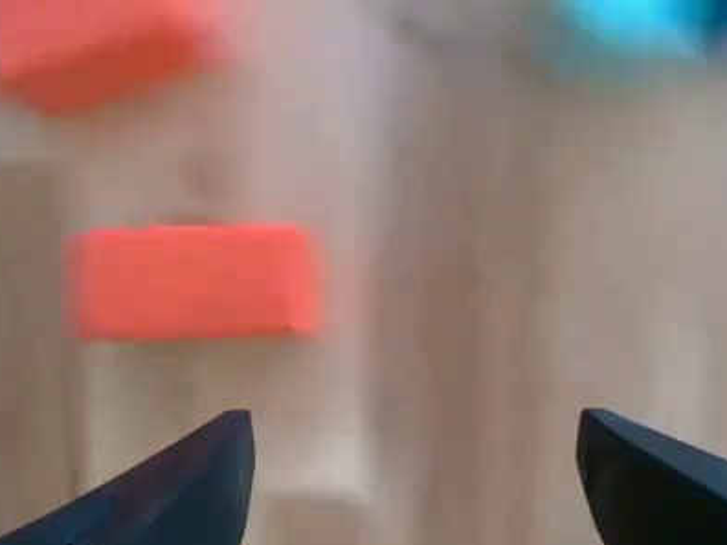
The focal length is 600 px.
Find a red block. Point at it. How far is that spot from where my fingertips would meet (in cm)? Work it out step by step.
Where the fingertips would meet: pixel (425, 433), depth ~ 10.9 cm
Red block: pixel (190, 281), depth ~ 16.2 cm
Ahead = object depth - fingertip depth = 16.2 - 10.9 = 5.3 cm
Right of the fingertips ~ -5.9 cm
Down from the fingertips ~ -3.2 cm
Distance = sqrt(ahead**2 + right**2 + down**2) = sqrt(5.3**2 + (-5.9)**2 + (-3.2)**2) = 8.6 cm
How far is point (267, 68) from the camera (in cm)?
18.3
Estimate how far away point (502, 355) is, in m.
0.183
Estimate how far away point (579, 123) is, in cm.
18.1
